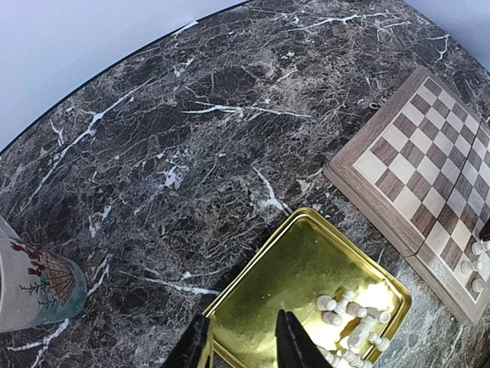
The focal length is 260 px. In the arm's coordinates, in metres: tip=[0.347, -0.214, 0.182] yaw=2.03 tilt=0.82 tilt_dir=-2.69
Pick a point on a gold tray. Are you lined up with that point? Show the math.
Gold tray: pixel (307, 261)
Spot straight below the gripper: (242, 304)
Gap right in the image: about 0.068 m
Gap up in the image: about 0.042 m
Image right, in the arm's axes = (cos(yaw), sin(yaw)) = (cos(2.03), sin(2.03)) = (-0.443, 0.896)
Image up, in the arm's axes = (-sin(yaw), cos(yaw)) = (-0.896, -0.443)
Move = gap right * image right + gap up * image up = 0.068 * (-0.443, 0.896) + 0.042 * (-0.896, -0.443) = (-0.068, 0.042) m
New position = tip + move = (0.347, -0.214) + (-0.068, 0.042) = (0.279, -0.172) m
Distance to move = sqrt((-0.068)^2 + 0.042^2) = 0.080 m
Lined up (within 0.02 m)? 0.080 >= 0.02, so no
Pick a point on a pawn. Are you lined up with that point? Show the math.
Pawn: pixel (381, 343)
Spot straight below the gripper: (242, 304)
Gap right in the image: about 0.142 m
Gap up in the image: about -0.055 m
Image right, in the arm's axes = (cos(yaw), sin(yaw)) = (cos(2.03), sin(2.03)) = (-0.443, 0.896)
Image up, in the arm's axes = (-sin(yaw), cos(yaw)) = (-0.896, -0.443)
Move = gap right * image right + gap up * image up = 0.142 * (-0.443, 0.896) + (-0.055) * (-0.896, -0.443) = (-0.014, 0.152) m
New position = tip + move = (0.347, -0.214) + (-0.014, 0.152) = (0.333, -0.062) m
Distance to move = sqrt((-0.014)^2 + 0.152^2) = 0.153 m
Lined up (within 0.02 m)? 0.153 >= 0.02, so no
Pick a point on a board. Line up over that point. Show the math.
Board: pixel (414, 169)
Spot straight below the gripper: (242, 304)
Gap right in the image: about 0.211 m
Gap up in the image: about 0.134 m
Image right, in the arm's axes = (cos(yaw), sin(yaw)) = (cos(2.03), sin(2.03)) = (-0.443, 0.896)
Image up, in the arm's axes = (-sin(yaw), cos(yaw)) = (-0.896, -0.443)
Move = gap right * image right + gap up * image up = 0.211 * (-0.443, 0.896) + 0.134 * (-0.896, -0.443) = (-0.214, 0.130) m
New position = tip + move = (0.347, -0.214) + (-0.214, 0.130) = (0.133, -0.084) m
Distance to move = sqrt((-0.214)^2 + 0.130^2) = 0.250 m
Already lined up (within 0.02 m)? 0.250 >= 0.02, so no
